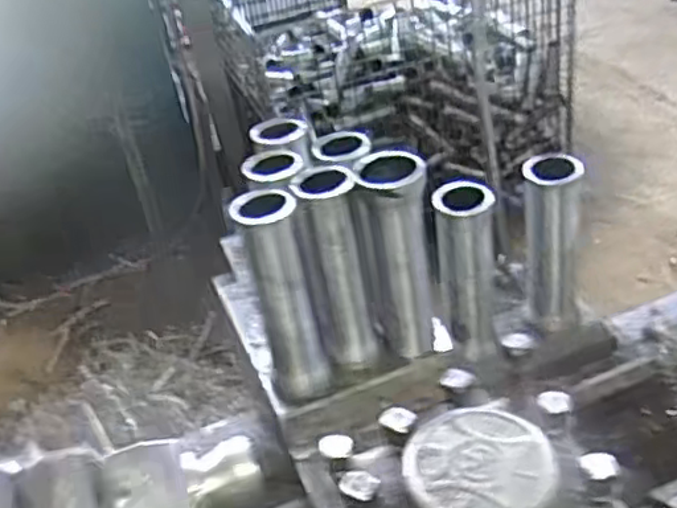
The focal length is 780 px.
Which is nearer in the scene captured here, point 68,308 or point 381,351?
point 381,351

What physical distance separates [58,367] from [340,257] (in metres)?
1.77

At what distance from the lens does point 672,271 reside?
2.10 m

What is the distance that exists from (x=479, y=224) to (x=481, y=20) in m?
1.63

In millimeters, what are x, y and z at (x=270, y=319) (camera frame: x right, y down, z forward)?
(-59, 57, 679)

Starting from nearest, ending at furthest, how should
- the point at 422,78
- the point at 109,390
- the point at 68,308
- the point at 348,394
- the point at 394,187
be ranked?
the point at 394,187 < the point at 348,394 < the point at 109,390 < the point at 422,78 < the point at 68,308

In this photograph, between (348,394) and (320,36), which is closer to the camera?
(348,394)

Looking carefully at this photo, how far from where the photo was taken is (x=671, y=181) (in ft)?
8.02

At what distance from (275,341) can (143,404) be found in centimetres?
69.3

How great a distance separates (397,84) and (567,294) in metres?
1.41

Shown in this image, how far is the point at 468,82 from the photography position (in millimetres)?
2215

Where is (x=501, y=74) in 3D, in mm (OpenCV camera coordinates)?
(468, -513, 2215)

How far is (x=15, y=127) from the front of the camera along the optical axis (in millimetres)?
2454

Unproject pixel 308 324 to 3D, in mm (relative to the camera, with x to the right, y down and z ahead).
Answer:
(-26, 63, 690)

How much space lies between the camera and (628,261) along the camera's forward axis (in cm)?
215.3

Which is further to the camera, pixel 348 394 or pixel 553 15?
pixel 553 15

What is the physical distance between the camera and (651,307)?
2.814 feet

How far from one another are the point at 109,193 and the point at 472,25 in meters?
1.26

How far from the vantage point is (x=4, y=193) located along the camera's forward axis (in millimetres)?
2469

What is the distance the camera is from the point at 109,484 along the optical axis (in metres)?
0.51

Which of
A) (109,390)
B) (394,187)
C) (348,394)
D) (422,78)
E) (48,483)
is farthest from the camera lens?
(422,78)

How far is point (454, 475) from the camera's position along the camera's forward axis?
427 mm

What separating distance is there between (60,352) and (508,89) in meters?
1.50
